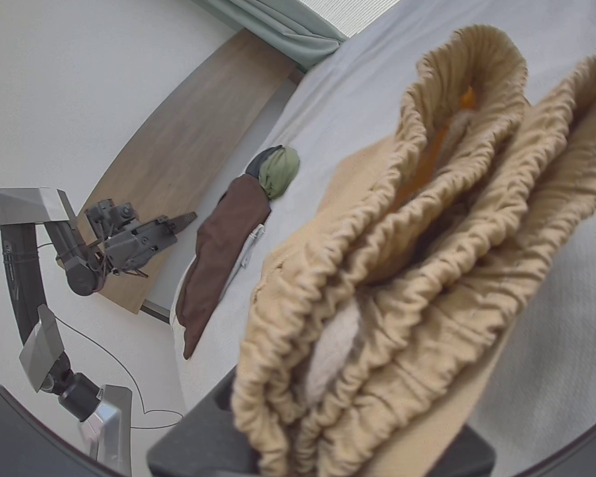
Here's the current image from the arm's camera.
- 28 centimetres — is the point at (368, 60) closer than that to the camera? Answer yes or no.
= no
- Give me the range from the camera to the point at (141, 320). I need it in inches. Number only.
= 33.4
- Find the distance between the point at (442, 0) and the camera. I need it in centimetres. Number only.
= 30.3
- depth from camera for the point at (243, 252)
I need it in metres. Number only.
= 0.454
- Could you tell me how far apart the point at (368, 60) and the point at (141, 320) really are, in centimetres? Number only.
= 116.8
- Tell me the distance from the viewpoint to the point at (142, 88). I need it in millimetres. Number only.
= 842
